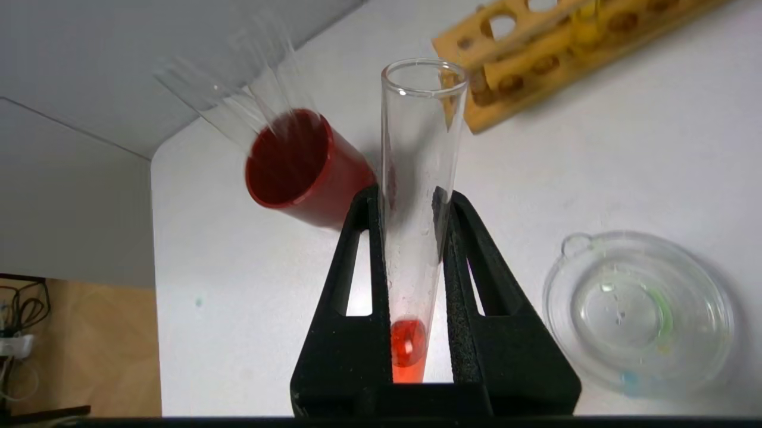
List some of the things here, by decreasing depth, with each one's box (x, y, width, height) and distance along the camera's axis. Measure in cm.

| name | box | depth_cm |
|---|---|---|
| red plastic cup | [245, 109, 131, 120] | 33.5 |
| wooden test tube rack | [432, 0, 297, 133] | 29.8 |
| clear plastic lid | [544, 231, 190, 165] | 24.4 |

